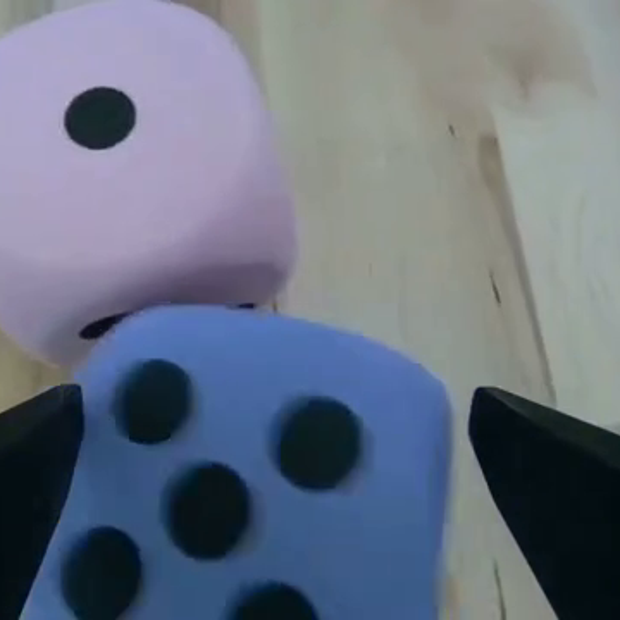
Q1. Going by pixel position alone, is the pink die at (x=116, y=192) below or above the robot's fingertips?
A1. The pink die at (x=116, y=192) appears above the robot's fingertips in the picture.

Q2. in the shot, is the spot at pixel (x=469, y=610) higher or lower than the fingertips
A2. In the shot, the spot at pixel (x=469, y=610) appears lower than the fingertips.

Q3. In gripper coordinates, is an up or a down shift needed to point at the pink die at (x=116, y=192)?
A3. Go up.

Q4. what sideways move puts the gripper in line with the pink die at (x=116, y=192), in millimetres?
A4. Estimate: 36 millimetres left.

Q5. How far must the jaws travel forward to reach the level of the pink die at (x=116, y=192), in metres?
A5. 0.031 metres ahead.

